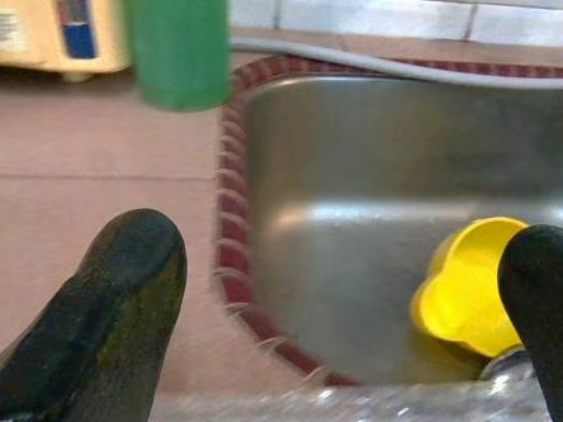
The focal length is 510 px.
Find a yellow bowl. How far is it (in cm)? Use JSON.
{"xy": [467, 299], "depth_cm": 38.7}
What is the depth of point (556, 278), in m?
0.086
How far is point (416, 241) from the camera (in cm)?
47.5
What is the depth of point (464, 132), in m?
0.463
